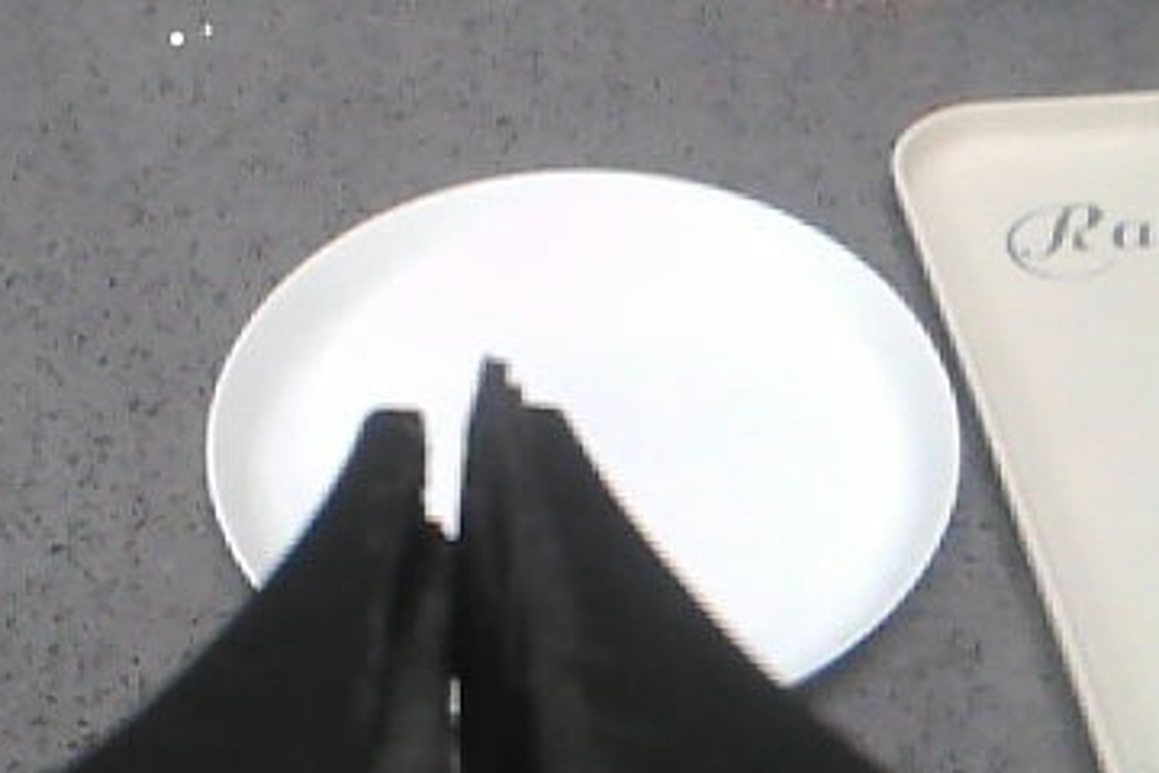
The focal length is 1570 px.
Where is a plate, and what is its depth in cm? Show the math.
Pixel: (751, 391)
Opposite edges: (240, 338), (959, 471)
Apparent size = √((959 − 240)² + (471 − 338)²) = 731 px
Physical size ≈ 18.4 cm
Distance from the camera = focal length × physical size / apparent size = 1570 × 18.4 / 731 = 39.5 cm
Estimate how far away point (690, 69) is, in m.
0.539
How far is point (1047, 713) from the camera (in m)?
0.336
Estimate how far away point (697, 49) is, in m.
0.549
